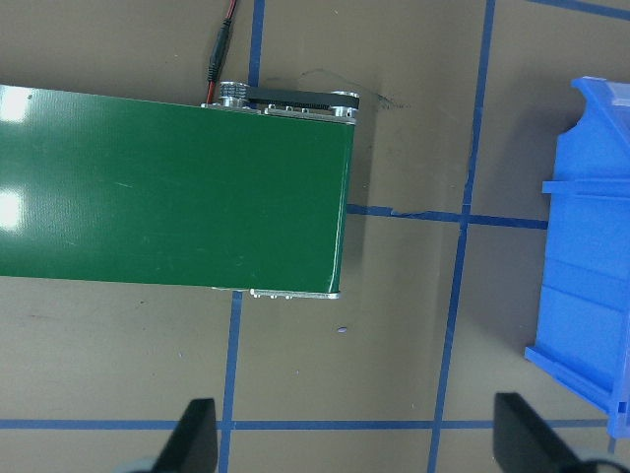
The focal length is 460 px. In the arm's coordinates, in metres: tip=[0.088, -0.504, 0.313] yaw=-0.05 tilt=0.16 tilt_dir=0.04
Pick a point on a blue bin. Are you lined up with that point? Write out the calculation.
Blue bin: at (583, 339)
Spot straight below the gripper: (287, 282)
Offset right in the image ≈ 0.294 m
Offset up in the image ≈ -0.070 m
Image right, in the arm's axes = (cos(yaw), sin(yaw)) = (cos(-0.05), sin(-0.05)) = (0.999, -0.050)
Image up, in the arm's axes = (-sin(yaw), cos(yaw)) = (0.050, 0.999)
Move = offset right * image right + offset up * image up = 0.294 * (0.999, -0.050) + (-0.070) * (0.050, 0.999) = (0.290, -0.085) m
Target = tip + move = (0.088, -0.504) + (0.290, -0.085) = (0.378, -0.589) m
Distance to move = sqrt(0.290^2 + (-0.085)^2) = 0.302 m
Lined up (within 0.02 m)? 0.302 >= 0.02, so no
